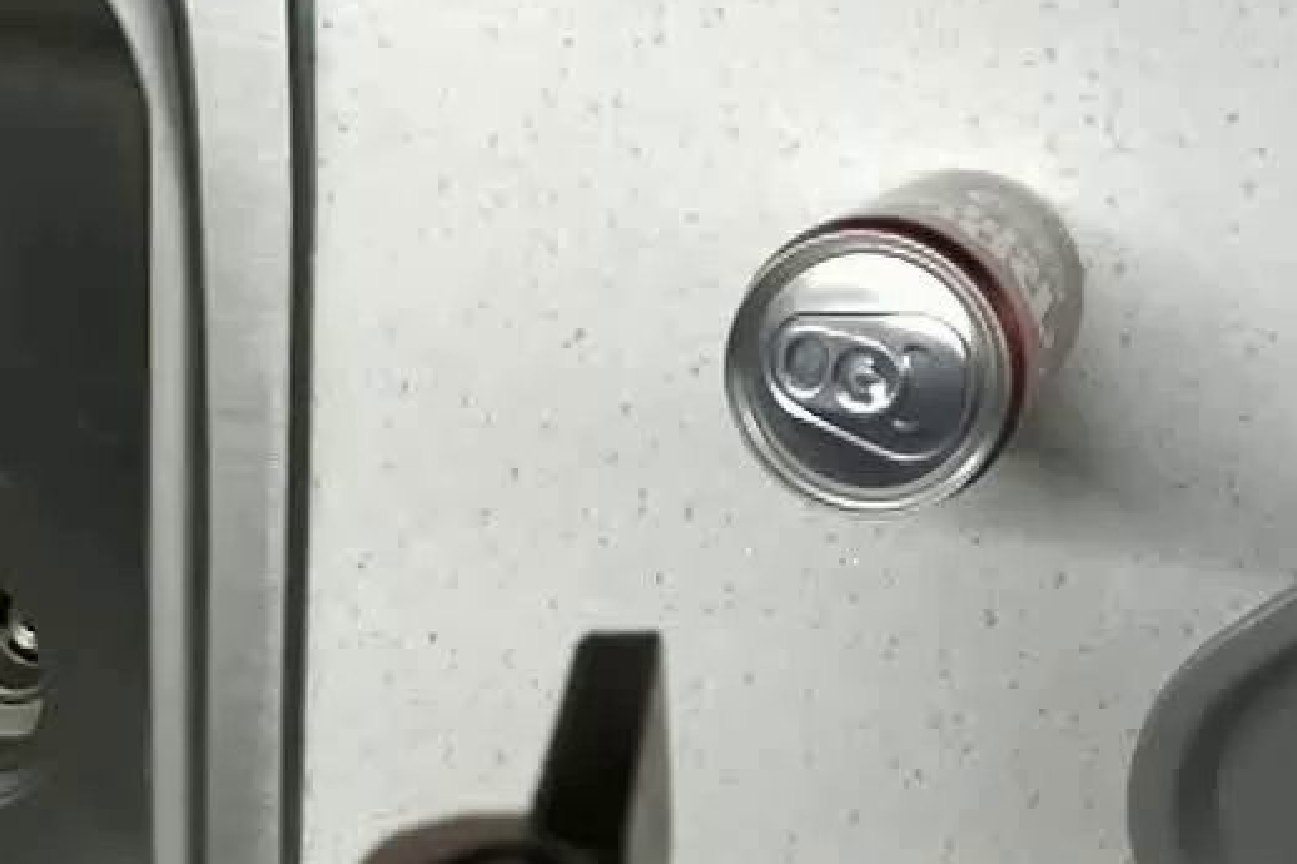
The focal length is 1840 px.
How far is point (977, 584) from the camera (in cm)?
45.1
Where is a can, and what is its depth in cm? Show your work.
Location: (905, 329)
Endpoints: (846, 217), (976, 477)
Size in pixels = sqrt((976 - 846)^2 + (477 - 217)^2) = 291 px
Physical size ≈ 5.3 cm
Depth = focal length * physical size / size in pixels = 1840 * 5.3 / 291 = 33.5 cm
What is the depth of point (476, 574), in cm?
48.4
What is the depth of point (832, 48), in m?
0.425
